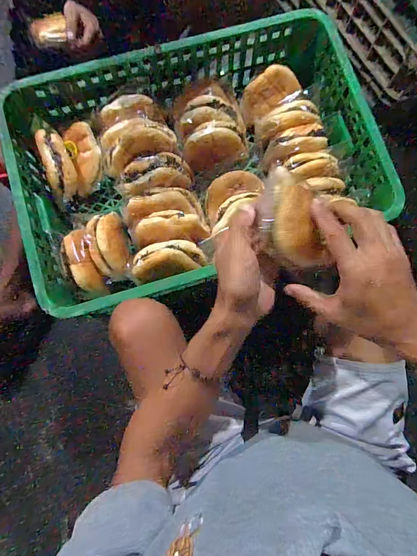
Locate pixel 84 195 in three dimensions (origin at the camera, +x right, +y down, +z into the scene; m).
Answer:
(-0.252, -0.167, 0.665)

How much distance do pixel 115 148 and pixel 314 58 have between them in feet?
1.39

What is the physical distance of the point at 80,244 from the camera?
59.1cm

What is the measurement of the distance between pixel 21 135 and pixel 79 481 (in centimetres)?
55.6

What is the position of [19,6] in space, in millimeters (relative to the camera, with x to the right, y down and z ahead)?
(-315, -453, 549)

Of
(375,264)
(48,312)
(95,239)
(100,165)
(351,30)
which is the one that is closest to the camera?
(375,264)

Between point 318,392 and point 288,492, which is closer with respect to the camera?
point 288,492

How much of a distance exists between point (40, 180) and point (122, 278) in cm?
23.4

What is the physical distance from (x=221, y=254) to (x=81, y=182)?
0.32m

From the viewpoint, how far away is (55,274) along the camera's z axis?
564 mm

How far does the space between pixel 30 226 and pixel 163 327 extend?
27.7cm

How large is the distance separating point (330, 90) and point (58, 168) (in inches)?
21.21

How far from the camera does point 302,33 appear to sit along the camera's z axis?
24.06 inches

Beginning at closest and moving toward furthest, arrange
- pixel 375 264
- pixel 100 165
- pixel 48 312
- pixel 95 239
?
pixel 375 264, pixel 48 312, pixel 95 239, pixel 100 165

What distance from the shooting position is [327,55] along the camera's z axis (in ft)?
1.98

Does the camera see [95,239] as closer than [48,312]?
No

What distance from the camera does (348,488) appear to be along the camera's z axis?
1.028ft

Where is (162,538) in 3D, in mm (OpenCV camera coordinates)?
(-36, 205, 256)

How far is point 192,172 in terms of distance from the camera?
2.039 ft

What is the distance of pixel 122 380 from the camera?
1.487ft

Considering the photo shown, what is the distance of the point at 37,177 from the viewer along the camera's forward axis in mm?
604

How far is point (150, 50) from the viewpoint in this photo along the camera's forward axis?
586 millimetres
